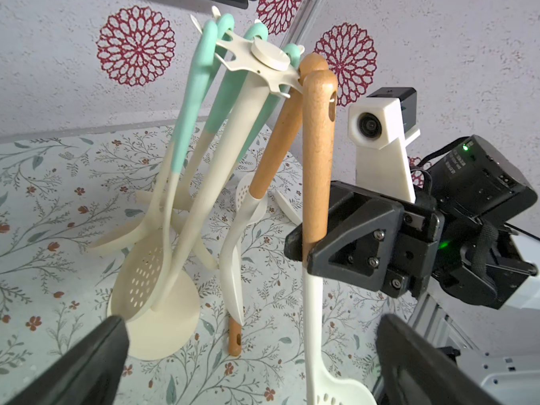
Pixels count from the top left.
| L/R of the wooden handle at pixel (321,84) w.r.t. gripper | right |
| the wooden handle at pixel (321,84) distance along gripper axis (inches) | 4 |
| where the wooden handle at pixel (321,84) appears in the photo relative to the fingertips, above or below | above |
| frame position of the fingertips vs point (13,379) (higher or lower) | higher |
